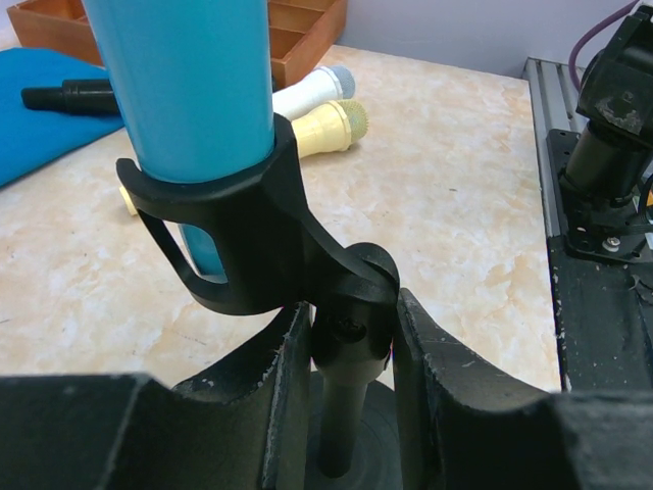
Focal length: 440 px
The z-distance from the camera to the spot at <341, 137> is 422 millimetres.
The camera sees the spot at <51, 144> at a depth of 409 millimetres.
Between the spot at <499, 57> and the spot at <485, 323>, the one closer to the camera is the spot at <485, 323>.
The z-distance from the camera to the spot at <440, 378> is 82 millimetres.
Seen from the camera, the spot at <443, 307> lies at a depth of 317 millimetres.
